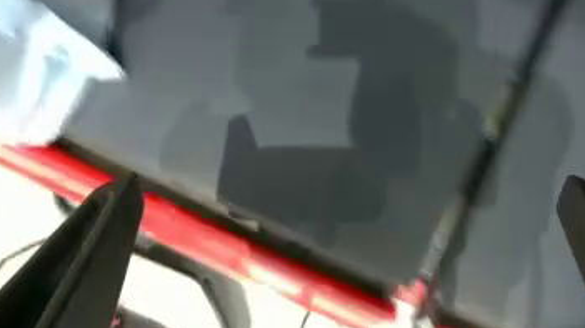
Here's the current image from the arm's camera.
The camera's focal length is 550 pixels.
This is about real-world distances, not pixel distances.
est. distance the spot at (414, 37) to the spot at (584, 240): 13.1 cm
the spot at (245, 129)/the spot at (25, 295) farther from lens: The spot at (245, 129)
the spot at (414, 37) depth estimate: 22.6 cm
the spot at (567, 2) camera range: 22.4 cm
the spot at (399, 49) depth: 22.6 cm
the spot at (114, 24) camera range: 23.2 cm
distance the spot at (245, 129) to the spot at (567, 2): 14.0 cm
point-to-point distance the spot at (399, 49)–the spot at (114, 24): 11.7 cm
